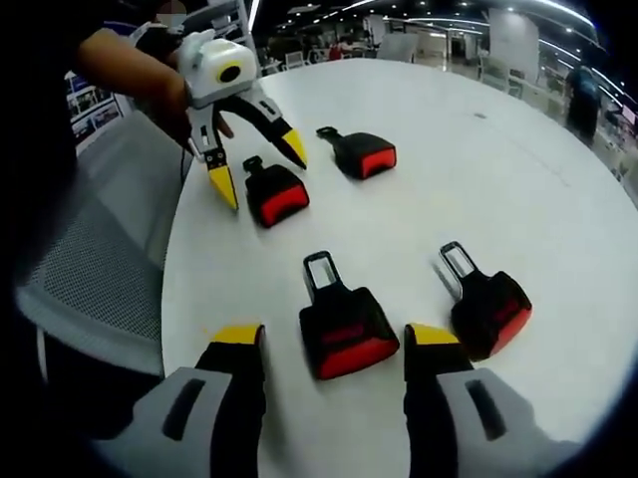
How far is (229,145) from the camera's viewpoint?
36.3 cm

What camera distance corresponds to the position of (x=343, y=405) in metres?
0.098

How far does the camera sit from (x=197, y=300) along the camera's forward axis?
16.0 centimetres

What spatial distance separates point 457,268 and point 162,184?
0.473 m

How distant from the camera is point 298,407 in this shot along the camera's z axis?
0.100m

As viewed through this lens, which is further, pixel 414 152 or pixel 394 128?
pixel 394 128

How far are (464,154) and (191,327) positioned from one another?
376mm

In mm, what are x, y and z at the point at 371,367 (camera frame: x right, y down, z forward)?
(29, 81, 111)

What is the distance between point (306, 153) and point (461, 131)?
27.1cm

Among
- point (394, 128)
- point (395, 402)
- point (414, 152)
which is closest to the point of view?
point (395, 402)

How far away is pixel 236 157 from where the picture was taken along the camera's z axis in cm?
31.6

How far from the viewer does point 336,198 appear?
209 millimetres

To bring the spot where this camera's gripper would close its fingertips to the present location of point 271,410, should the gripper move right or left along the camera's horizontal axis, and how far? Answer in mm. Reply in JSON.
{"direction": "left", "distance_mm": 39}

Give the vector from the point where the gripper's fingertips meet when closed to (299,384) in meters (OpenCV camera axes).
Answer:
(-0.020, 0.032, -0.016)

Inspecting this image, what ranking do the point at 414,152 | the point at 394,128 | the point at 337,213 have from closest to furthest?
1. the point at 337,213
2. the point at 414,152
3. the point at 394,128

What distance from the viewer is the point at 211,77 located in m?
0.139

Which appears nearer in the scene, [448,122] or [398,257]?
[398,257]

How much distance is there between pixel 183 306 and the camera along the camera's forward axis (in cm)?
15.7

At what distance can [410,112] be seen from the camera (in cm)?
34.0

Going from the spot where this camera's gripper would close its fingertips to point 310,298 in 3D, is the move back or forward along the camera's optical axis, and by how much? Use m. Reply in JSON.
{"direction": "forward", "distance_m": 0.023}

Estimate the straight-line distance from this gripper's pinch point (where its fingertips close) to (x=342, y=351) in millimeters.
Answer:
26

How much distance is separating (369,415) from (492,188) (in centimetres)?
25.6

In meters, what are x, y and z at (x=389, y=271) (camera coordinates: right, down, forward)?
(0.048, 0.025, 0.151)

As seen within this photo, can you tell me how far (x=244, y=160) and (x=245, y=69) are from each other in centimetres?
15.3

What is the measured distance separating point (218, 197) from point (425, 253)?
25.0 cm

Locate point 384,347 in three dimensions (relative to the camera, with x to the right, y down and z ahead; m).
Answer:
(0.032, 0.060, 0.101)
